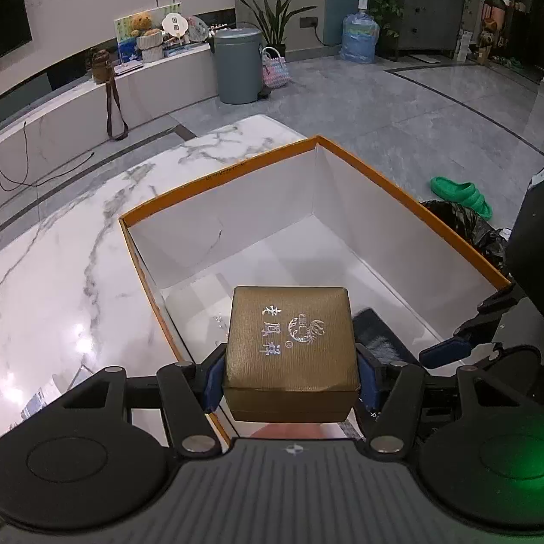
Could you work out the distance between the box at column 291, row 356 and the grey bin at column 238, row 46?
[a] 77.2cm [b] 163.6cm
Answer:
b
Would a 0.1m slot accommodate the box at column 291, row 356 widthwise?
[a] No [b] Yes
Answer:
b
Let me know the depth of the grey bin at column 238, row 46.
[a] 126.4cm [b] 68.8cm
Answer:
a
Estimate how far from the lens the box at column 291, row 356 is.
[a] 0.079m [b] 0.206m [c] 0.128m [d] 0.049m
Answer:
c
